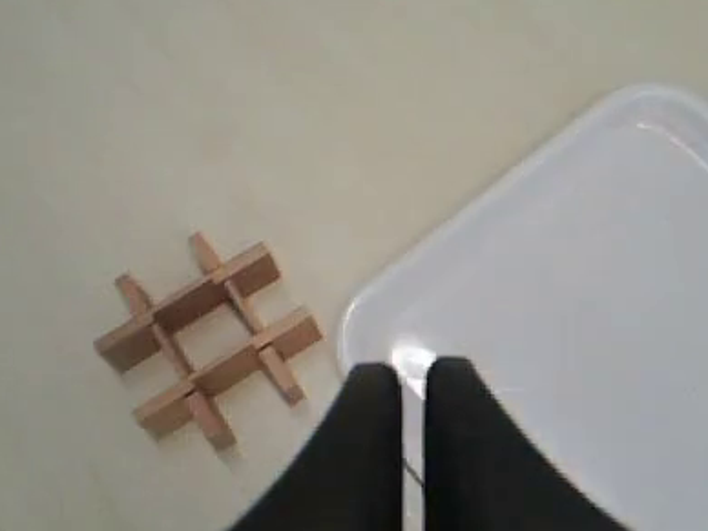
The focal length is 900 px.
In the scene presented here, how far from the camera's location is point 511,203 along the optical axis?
1.238ft

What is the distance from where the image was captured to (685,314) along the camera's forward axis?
35.5cm

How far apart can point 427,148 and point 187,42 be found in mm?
127

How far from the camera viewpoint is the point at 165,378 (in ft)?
1.196

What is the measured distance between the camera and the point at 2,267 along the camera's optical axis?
1.268ft

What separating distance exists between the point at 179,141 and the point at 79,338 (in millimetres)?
96

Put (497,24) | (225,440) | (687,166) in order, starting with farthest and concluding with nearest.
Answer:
1. (497,24)
2. (687,166)
3. (225,440)

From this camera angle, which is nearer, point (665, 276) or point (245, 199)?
point (665, 276)

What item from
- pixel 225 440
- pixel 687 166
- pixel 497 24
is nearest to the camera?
pixel 225 440

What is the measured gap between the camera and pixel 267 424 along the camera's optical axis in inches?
13.97

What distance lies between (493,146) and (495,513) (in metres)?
0.324

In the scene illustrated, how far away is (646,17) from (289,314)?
21.7cm

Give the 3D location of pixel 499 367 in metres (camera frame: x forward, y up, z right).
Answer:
(0.353, -0.040, 0.057)

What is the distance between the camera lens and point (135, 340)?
352 mm

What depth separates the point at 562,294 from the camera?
0.362 m

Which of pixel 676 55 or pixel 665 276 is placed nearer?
pixel 665 276

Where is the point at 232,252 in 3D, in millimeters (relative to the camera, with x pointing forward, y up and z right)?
(382, 6, -51)

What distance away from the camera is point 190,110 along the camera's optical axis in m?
0.408

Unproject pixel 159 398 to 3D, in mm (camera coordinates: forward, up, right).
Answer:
(338, -49, -72)

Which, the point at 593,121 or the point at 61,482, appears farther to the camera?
the point at 593,121

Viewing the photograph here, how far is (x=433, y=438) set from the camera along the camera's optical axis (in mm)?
98

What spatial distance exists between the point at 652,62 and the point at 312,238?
0.565 feet

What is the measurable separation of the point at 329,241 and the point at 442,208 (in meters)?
0.050
